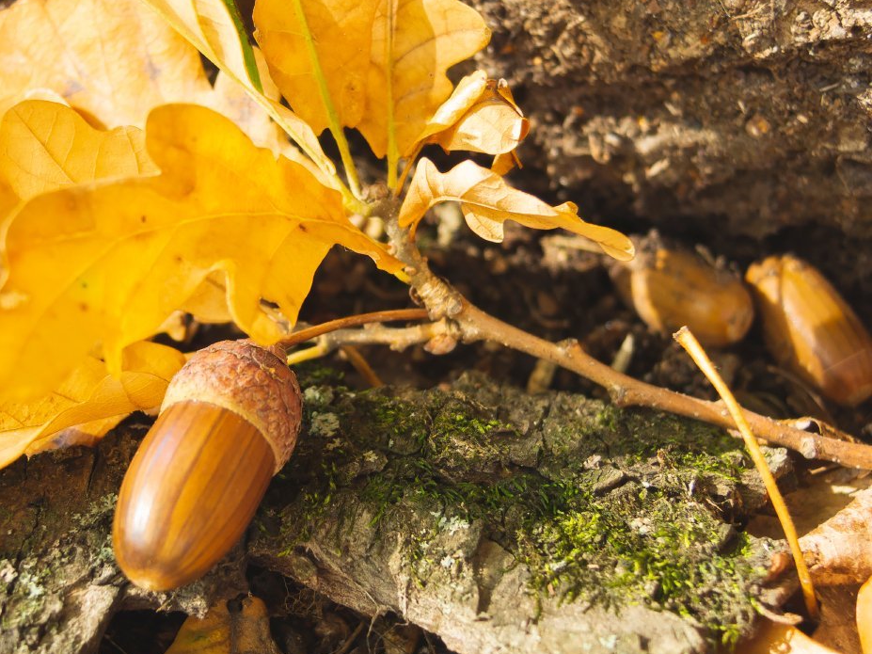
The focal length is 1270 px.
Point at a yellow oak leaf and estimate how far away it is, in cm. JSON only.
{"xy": [157, 250], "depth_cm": 15.3}
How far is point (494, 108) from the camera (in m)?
0.17
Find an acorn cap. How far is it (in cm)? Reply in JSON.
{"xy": [245, 390], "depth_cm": 16.2}
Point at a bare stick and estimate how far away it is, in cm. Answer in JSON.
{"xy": [758, 462], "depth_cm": 16.5}
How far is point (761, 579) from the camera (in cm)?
16.2
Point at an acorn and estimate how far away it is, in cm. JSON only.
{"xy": [205, 463], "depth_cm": 15.6}
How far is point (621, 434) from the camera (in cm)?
18.4
